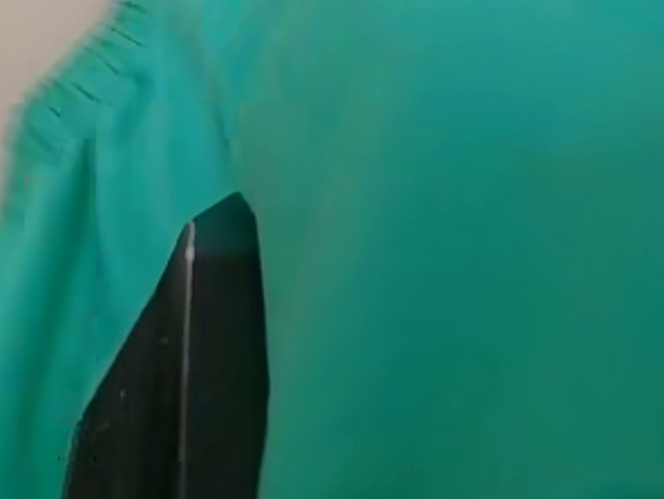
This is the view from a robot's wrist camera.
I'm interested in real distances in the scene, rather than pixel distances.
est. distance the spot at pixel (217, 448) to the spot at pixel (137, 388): 0.3 in
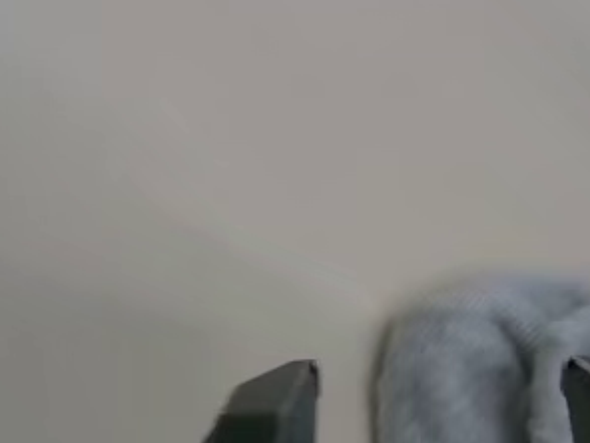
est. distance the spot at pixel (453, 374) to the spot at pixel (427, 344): 0.3 in
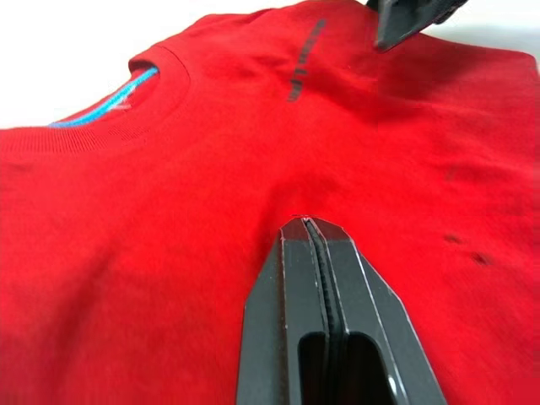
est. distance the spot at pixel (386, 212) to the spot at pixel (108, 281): 3.4 in
